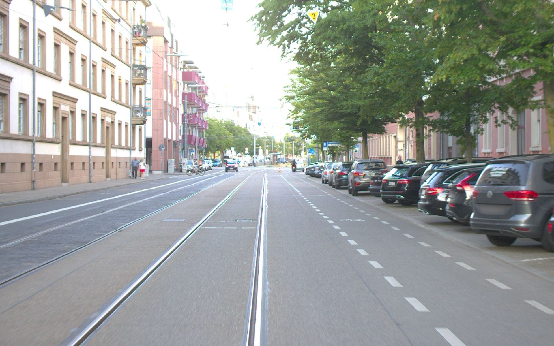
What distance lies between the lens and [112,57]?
64533mm

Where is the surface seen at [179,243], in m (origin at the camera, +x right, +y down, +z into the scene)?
(-1.66, 1.28, 17.13)

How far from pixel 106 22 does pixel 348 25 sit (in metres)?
33.3

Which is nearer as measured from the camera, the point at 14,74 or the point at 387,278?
the point at 387,278

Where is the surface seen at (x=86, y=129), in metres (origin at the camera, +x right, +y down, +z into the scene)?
(-10.63, -2.26, 55.68)

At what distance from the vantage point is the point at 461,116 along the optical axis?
92.7 ft

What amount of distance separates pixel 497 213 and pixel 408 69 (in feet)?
43.3

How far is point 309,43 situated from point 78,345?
30.7 m

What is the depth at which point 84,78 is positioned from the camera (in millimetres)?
55312

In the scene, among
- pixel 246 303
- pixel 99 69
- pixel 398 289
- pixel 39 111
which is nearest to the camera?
pixel 246 303

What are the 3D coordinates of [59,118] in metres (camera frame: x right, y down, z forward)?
(-10.64, -2.49, 48.75)

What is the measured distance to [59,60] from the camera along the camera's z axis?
48.6 m

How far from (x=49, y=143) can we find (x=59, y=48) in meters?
5.04

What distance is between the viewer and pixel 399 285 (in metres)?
12.0

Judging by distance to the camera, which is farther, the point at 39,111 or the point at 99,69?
the point at 99,69

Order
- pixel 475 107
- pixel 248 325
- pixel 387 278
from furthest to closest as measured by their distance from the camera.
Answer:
pixel 475 107
pixel 387 278
pixel 248 325

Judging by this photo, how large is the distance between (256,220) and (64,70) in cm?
3033

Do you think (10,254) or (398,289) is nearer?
(398,289)

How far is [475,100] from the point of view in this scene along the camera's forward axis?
28.2 metres

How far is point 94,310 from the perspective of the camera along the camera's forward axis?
953 cm

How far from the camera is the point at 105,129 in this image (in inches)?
2447

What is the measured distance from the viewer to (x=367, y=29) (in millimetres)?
34308

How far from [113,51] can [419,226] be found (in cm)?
4593
